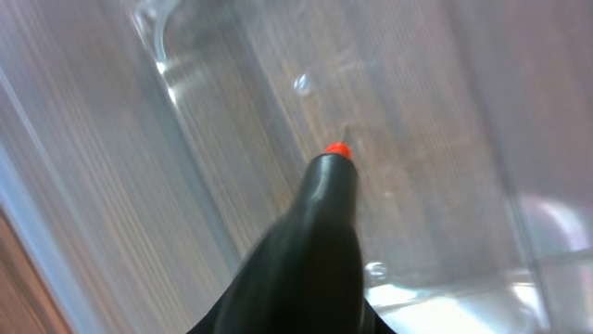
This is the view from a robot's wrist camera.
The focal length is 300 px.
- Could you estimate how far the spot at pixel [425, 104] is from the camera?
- 15.5 centimetres.
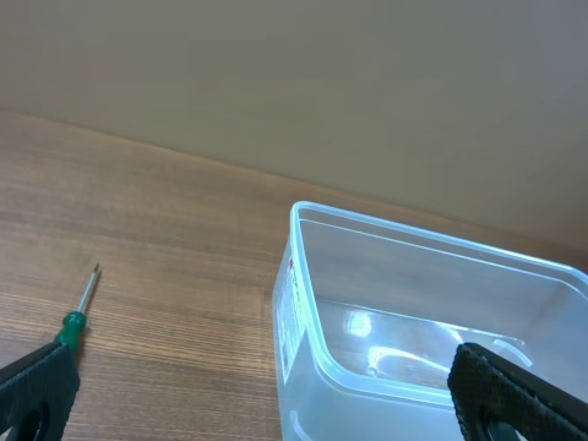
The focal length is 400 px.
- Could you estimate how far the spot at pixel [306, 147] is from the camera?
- 61.4 centimetres.
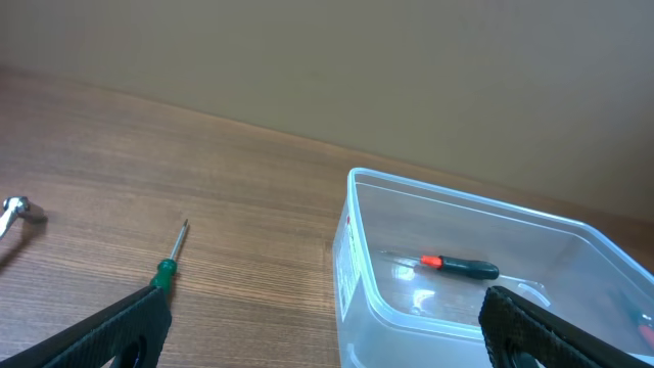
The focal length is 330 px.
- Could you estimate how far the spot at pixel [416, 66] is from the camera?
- 56.1 centimetres.
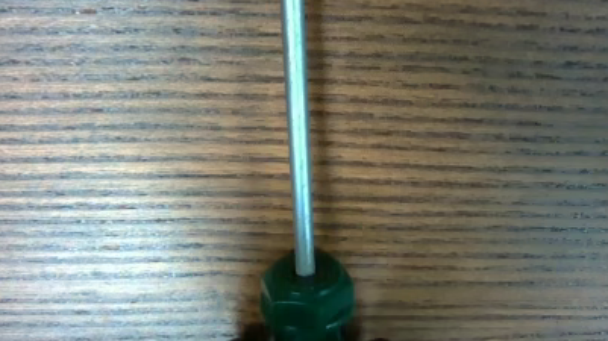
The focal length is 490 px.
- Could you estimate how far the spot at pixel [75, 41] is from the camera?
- 7.3 centimetres.
